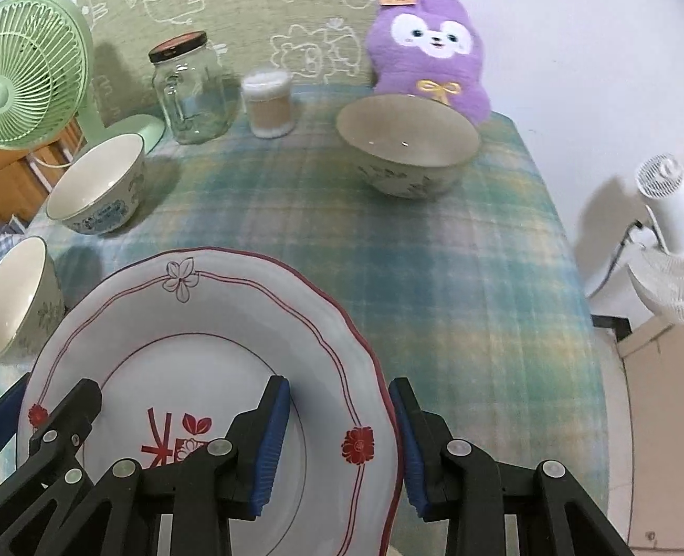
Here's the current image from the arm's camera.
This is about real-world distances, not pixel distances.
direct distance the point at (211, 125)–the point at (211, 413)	35.2 cm
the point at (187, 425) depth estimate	11.7 cm
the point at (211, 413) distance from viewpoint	12.0 cm
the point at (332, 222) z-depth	27.6 cm
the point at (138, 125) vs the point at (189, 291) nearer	The point at (189, 291)
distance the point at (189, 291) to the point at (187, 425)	5.9 cm
